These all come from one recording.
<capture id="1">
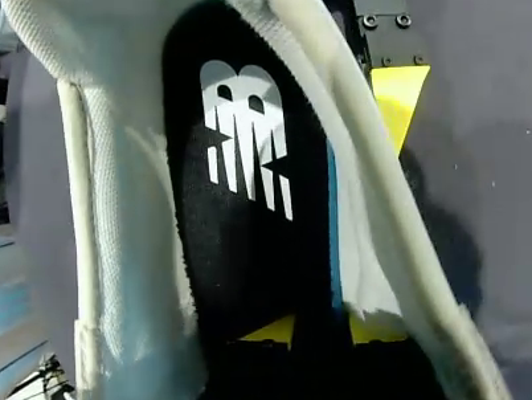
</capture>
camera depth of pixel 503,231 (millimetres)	99
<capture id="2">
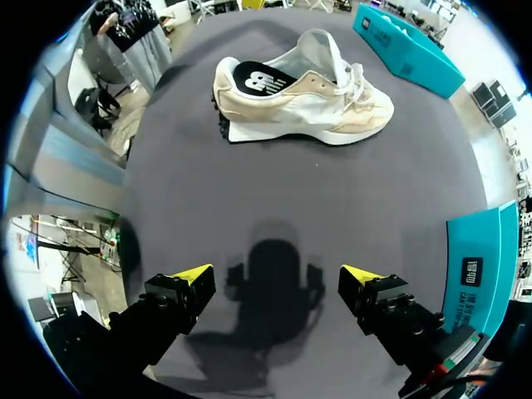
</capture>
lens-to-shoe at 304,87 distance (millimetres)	164
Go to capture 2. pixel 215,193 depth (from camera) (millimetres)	240
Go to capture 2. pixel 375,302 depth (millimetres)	62
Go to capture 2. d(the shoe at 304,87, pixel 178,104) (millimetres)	271
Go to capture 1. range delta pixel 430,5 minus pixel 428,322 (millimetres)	36
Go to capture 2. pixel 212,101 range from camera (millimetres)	262
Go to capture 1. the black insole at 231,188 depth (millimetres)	100
